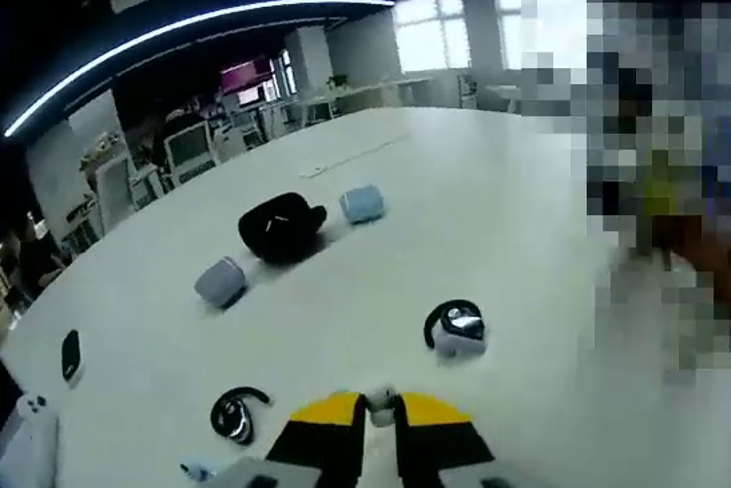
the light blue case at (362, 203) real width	51 mm.
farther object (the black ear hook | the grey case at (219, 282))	The grey case.
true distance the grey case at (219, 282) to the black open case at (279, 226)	85 mm.
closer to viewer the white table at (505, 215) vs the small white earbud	The small white earbud.
